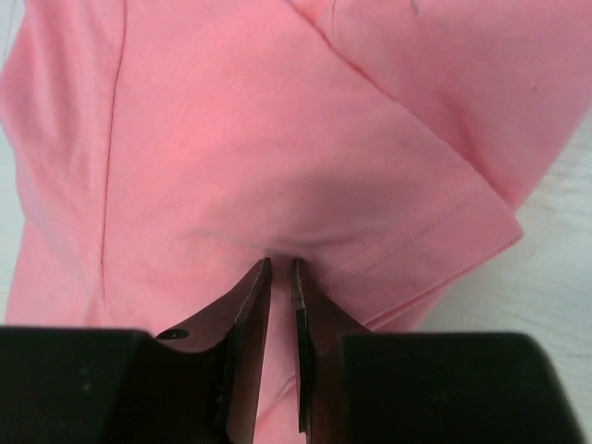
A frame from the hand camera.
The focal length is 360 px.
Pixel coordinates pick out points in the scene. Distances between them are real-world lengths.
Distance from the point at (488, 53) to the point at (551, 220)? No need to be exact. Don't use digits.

Five centimetres

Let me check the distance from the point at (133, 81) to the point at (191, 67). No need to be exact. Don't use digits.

Three centimetres

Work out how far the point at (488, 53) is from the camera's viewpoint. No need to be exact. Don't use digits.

Ten centimetres

